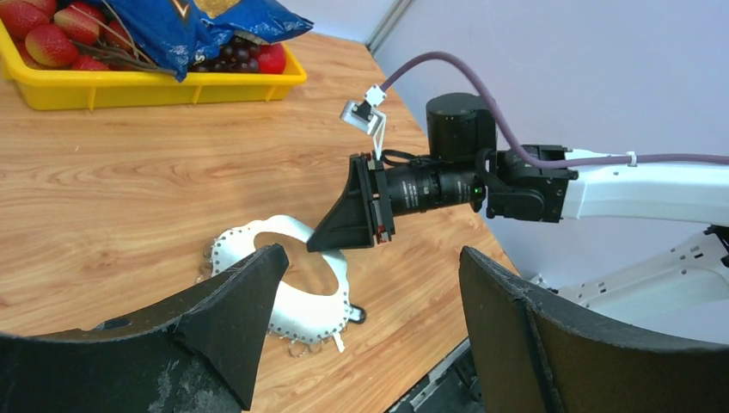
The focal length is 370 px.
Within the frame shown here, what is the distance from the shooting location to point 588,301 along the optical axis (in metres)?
0.470

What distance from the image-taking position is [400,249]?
0.614 m

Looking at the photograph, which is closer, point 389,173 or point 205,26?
point 389,173

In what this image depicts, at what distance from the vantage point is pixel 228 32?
499 millimetres

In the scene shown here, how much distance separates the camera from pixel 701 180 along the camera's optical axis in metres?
0.329

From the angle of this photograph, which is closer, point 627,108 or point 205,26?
point 205,26

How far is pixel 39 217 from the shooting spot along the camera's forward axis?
342mm

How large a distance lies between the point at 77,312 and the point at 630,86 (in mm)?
868

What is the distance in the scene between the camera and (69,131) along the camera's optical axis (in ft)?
1.314

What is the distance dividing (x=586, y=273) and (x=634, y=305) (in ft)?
1.199

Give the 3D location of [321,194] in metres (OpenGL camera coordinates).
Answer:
(-0.076, 0.025, -0.578)

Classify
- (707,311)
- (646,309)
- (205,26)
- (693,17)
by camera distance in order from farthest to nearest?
(707,311)
(693,17)
(205,26)
(646,309)

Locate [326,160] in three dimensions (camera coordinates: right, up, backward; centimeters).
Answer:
(-7.6, 8.3, -62.6)

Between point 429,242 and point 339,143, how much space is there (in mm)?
242

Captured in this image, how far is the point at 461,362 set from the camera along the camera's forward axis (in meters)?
0.549

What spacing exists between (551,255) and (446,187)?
0.540 metres

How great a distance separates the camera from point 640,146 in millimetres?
676

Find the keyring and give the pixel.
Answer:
[302, 323]
